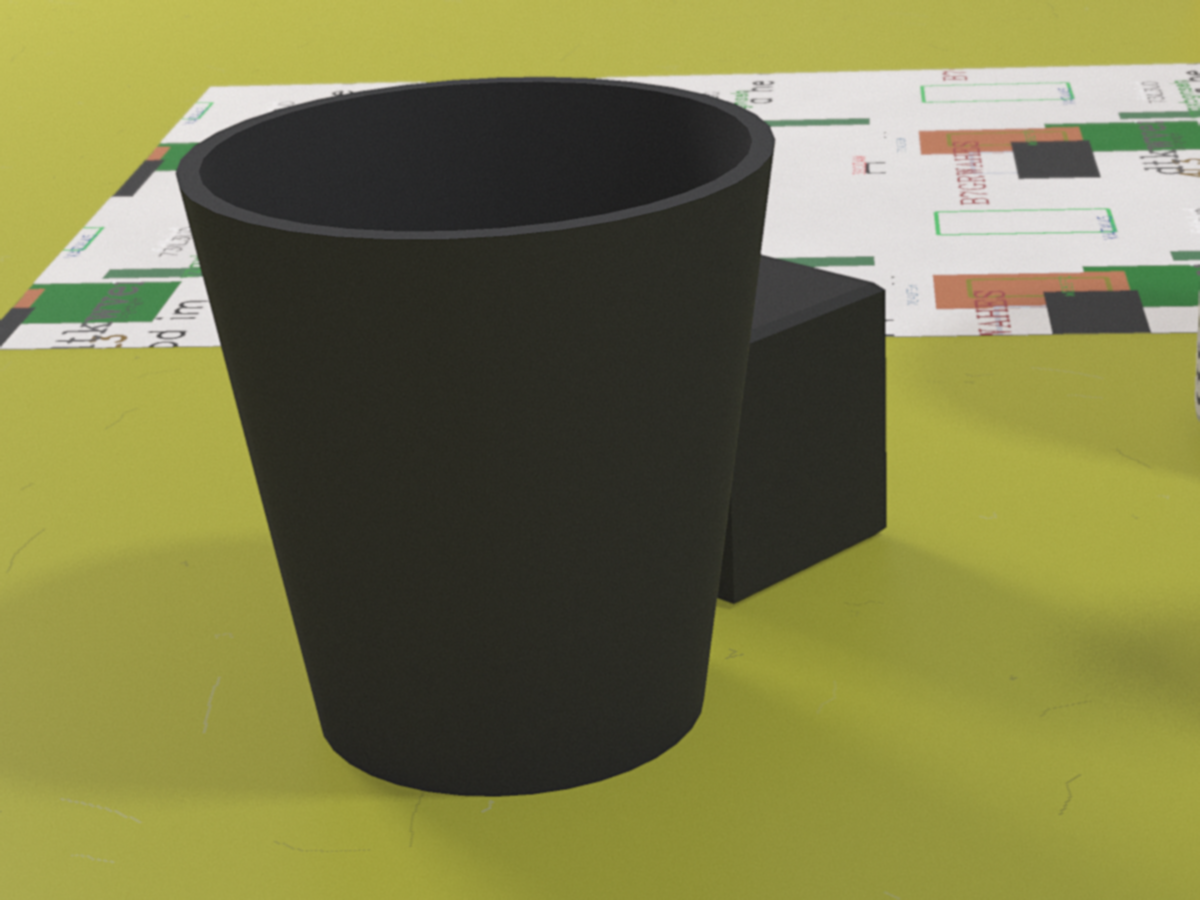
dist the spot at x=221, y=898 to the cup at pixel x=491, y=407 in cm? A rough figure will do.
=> 7
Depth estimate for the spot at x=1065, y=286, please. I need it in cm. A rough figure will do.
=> 53
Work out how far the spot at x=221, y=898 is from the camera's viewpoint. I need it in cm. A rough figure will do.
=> 32
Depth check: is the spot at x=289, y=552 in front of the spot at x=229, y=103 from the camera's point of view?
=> Yes
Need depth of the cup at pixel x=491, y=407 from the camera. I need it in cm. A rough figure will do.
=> 32
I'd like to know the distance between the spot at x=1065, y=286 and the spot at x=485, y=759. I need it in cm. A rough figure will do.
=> 23
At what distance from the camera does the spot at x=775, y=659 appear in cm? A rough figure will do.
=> 38
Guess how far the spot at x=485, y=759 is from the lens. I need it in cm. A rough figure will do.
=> 34
